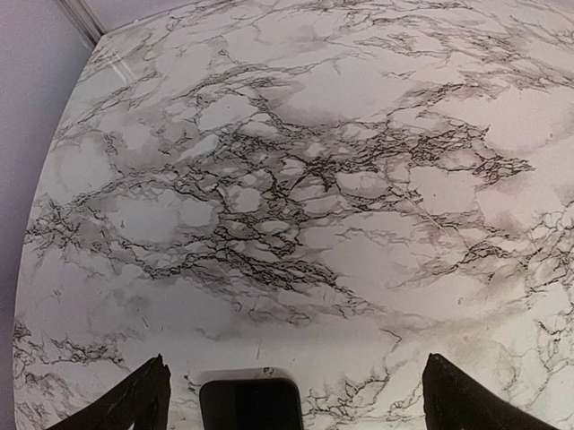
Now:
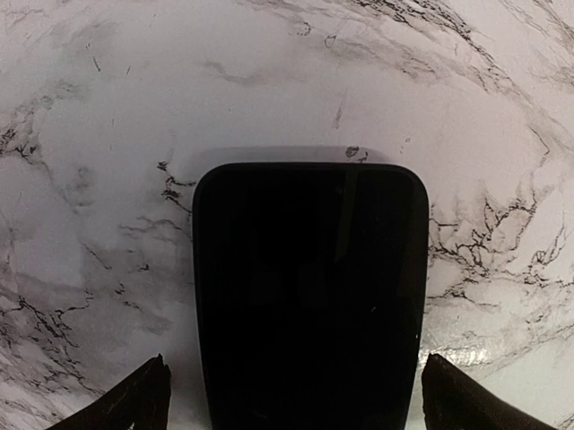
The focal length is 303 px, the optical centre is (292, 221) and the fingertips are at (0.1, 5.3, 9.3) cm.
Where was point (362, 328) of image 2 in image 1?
out of view
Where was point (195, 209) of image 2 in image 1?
[200, 398]
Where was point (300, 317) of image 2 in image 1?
out of view
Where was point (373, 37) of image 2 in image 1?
[273, 305]
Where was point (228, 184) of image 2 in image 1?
[212, 390]
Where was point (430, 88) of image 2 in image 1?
[306, 328]
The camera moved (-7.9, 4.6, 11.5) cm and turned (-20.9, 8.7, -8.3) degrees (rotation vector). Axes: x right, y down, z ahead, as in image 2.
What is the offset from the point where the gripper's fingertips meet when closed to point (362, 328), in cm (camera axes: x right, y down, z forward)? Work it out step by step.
Match in image 1: out of view, so can't triangulate
Estimated depth ≈ 9.0 cm
Right of the camera ≈ 2.2 cm
Down from the camera ≈ 3.4 cm
Offset = (right, down, depth) − fingertips = (2.2, 3.4, 9.0) − (0.1, 5.3, 9.3) = (2.1, -1.9, -0.3) cm
Would closing now pinch that exact spot? no
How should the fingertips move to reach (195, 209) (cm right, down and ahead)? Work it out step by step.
Match in image 1: (200, 398)
Lens distortion: too large to triangulate
Estimated depth ≈ 8.6 cm
Right of the camera ≈ -2.9 cm
Down from the camera ≈ -0.4 cm
Offset = (right, down, depth) − fingertips = (-2.9, -0.4, 8.6) − (0.1, 5.3, 9.3) = (-3.0, -5.7, -0.7) cm
Would closing now pinch that exact spot? no
